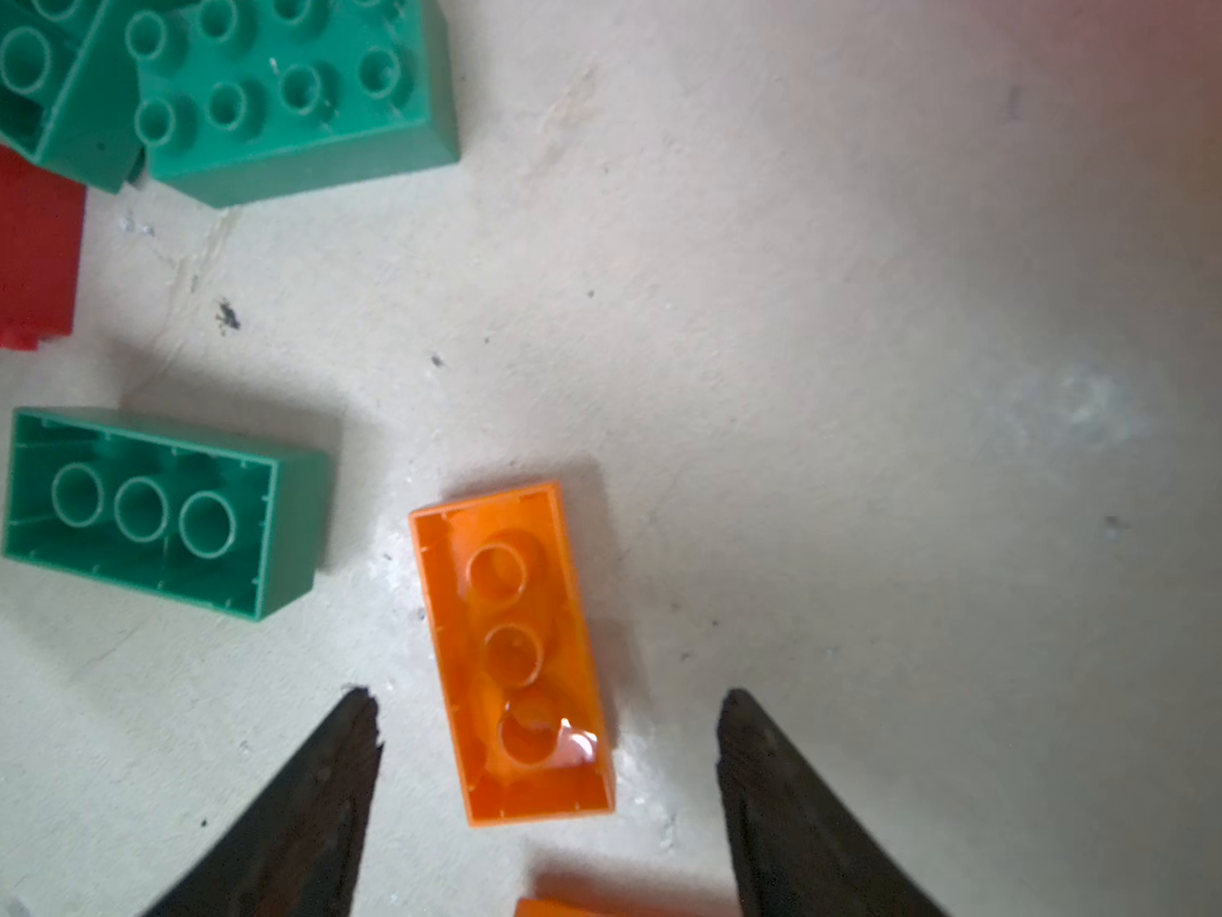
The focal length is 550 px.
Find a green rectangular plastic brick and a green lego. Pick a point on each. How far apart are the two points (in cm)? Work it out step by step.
Green rectangular plastic brick: at (165, 507), depth ≈ 11.5 cm
Green lego: at (36, 66), depth ≈ 12.3 cm
Gap in the image plane ≈ 9.8 cm
Depth gap = 12.3 - 11.5 = 0.8 cm
Straight-line distance = sqrt(gap in the image plane^2 + depth gap^2) = sqrt(9.8^2 + 0.8^2) = 9.8 cm
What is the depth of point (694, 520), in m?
0.12
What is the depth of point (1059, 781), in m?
0.11
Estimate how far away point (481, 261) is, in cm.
12.5
